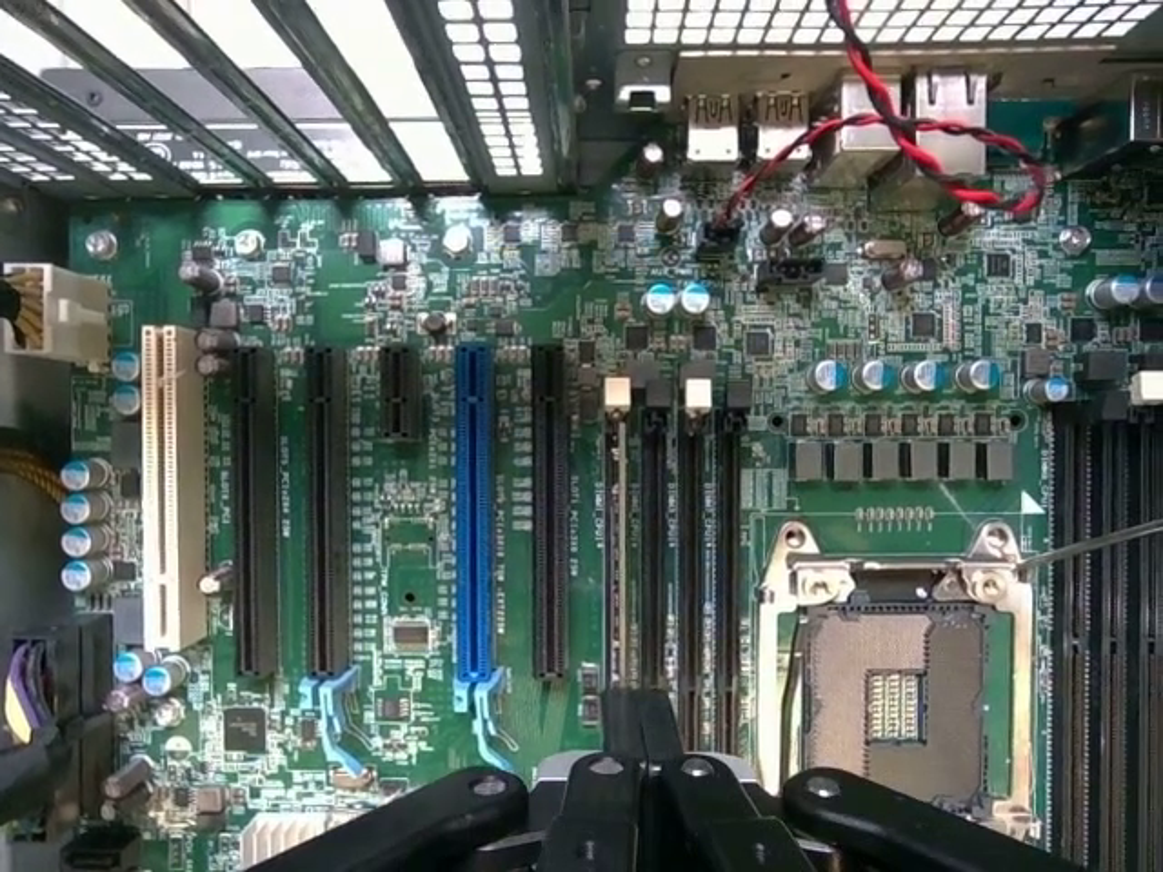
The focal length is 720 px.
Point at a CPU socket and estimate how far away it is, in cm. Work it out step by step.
Location: (898, 682)
Endpoints: (756, 679), (1031, 679)
Span in the image = 1031 - 756 = 275 px
Real span ≈ 7.7 cm
Depth = focal length · real span / span in the image = 720 · 7.7 / 275 = 20.2 cm
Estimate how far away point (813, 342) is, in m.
0.198
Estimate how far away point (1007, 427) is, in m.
0.197
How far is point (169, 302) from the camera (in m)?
0.199
